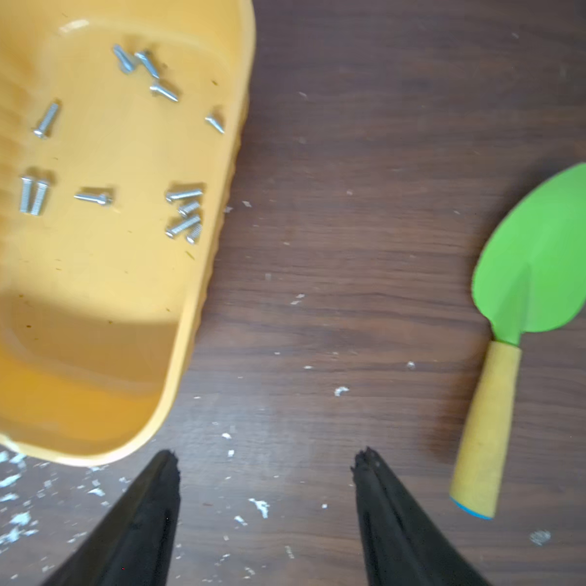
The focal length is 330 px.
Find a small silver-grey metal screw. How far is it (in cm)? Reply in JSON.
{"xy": [41, 131], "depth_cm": 22.8}
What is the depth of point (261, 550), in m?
0.258
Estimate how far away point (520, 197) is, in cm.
22.2
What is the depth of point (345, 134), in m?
0.227
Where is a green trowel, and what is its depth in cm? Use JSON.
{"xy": [539, 259], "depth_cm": 21.9}
